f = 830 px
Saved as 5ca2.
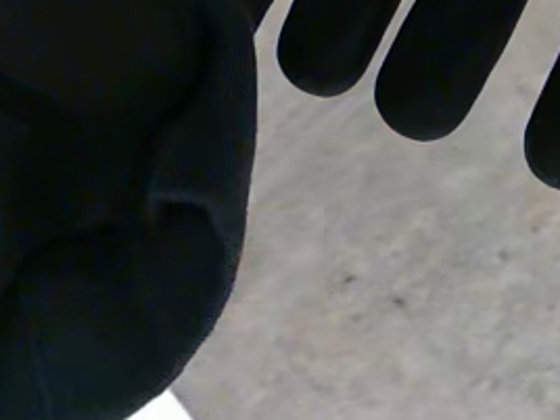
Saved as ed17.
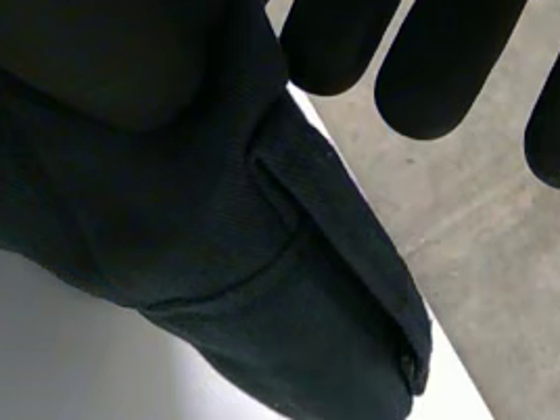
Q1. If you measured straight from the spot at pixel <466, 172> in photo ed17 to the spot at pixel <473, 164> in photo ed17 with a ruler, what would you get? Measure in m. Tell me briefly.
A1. Close to 0.007m.

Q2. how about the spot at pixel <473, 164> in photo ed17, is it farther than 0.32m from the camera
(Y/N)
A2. Y.

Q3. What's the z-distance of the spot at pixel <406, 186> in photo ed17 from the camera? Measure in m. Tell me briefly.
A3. Maybe 0.548m.

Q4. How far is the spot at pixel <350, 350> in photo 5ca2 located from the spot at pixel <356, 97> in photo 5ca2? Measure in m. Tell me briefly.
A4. Around 0.182m.

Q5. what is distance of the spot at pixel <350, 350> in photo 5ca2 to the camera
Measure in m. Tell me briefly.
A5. The camera is 0.583m from the spot at pixel <350, 350> in photo 5ca2.

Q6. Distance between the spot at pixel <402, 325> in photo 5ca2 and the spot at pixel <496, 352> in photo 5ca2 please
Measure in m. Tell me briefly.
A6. roughly 0.066m

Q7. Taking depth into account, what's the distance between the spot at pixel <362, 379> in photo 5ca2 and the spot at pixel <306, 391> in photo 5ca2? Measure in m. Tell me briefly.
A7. Straight line: 0.042m.

